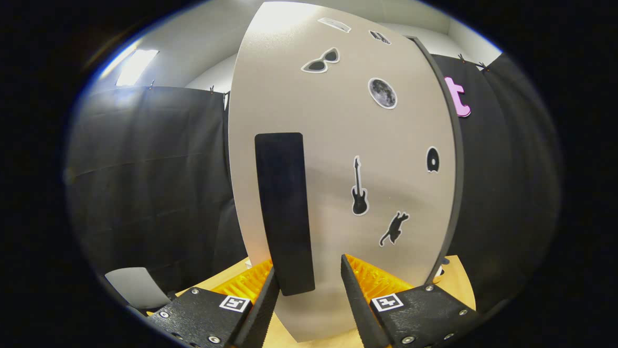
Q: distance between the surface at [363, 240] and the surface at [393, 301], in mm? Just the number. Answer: 97
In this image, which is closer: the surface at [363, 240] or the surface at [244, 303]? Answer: surface at [244, 303]
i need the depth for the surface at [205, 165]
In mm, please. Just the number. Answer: 923
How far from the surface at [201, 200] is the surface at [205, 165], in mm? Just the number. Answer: 246
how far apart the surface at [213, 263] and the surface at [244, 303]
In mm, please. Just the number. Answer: 1161
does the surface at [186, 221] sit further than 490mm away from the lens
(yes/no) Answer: Yes.
